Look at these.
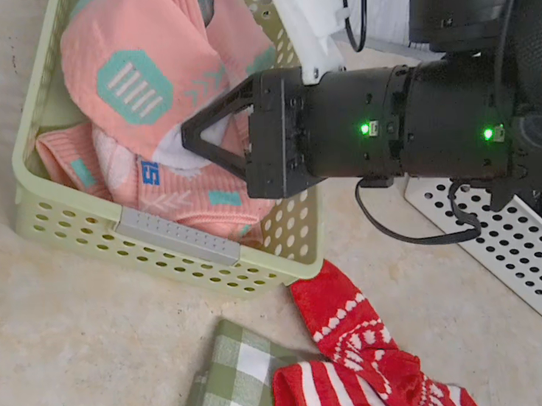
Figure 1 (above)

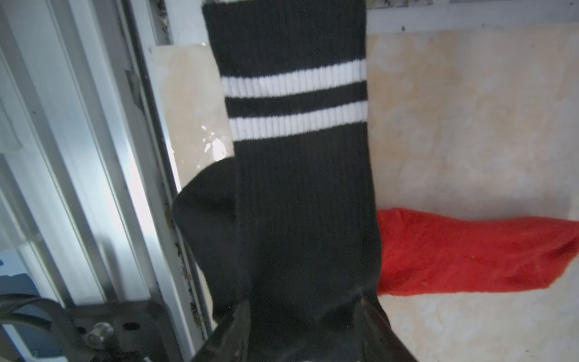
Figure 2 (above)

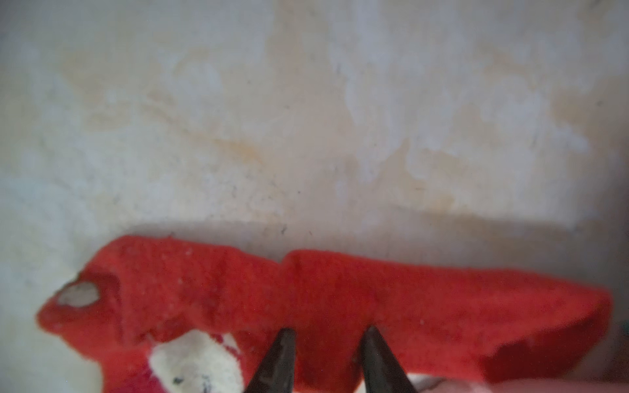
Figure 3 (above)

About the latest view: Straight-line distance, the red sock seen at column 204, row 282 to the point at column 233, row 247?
Roughly 1.5 cm.
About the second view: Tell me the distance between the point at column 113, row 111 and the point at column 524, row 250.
About 23.2 cm apart.
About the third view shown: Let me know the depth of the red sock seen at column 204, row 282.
Approximately 8.1 cm.
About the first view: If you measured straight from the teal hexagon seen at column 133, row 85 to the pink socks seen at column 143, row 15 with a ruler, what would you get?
It comes to 3.9 cm.
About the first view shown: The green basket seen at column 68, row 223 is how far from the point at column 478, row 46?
Estimated: 22.6 cm.
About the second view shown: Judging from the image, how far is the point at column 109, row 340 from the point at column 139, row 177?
About 10.7 cm apart.
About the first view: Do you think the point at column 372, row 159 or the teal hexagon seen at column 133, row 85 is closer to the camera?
Going with the point at column 372, row 159.
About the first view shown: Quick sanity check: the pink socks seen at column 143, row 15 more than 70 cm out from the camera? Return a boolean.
false
